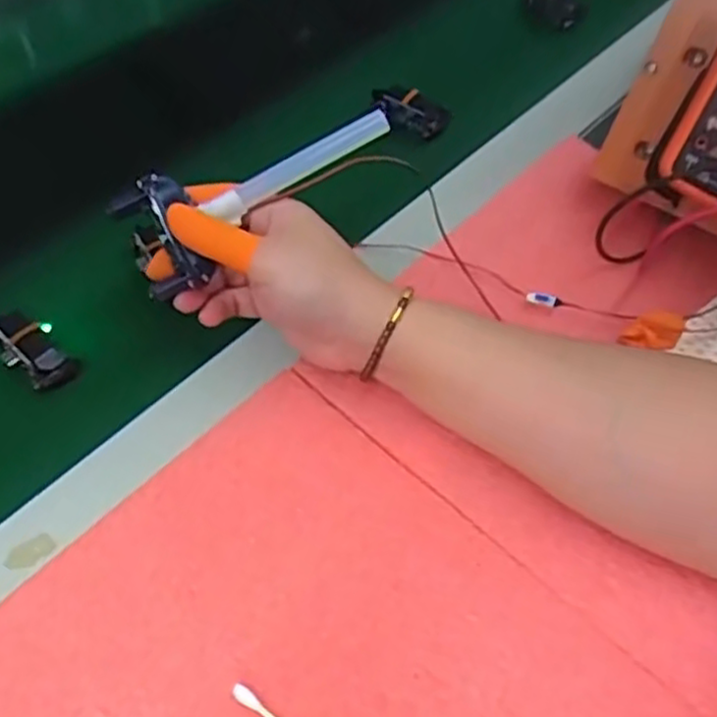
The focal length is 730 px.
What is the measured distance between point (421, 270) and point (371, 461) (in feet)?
0.426

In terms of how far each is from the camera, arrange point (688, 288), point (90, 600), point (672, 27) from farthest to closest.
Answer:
1. point (688, 288)
2. point (672, 27)
3. point (90, 600)

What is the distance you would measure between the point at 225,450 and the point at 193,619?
0.262 feet

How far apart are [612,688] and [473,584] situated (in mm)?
70

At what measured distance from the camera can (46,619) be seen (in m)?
0.312

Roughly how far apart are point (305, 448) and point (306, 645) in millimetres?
93

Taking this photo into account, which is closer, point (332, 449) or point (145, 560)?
point (145, 560)

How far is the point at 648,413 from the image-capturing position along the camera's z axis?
1.074 feet

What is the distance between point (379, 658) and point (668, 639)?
12.9 cm

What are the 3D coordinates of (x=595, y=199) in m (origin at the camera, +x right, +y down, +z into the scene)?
(0.143, -0.096, 0.442)

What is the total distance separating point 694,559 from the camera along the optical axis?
0.326m

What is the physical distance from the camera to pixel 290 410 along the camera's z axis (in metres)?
0.375

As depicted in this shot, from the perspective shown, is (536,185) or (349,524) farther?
(536,185)

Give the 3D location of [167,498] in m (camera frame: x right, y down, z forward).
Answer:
(-0.089, 0.065, 0.343)

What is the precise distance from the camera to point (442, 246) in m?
0.425

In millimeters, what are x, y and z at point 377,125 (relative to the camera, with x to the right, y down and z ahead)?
(9, -114, 359)

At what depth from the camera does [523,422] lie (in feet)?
1.113

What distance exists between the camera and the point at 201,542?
33.5cm

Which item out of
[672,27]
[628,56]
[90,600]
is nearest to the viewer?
[90,600]

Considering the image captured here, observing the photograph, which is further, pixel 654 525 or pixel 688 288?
pixel 688 288

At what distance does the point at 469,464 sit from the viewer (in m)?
0.363

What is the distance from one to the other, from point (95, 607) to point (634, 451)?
0.802 feet

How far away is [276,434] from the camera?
367 millimetres
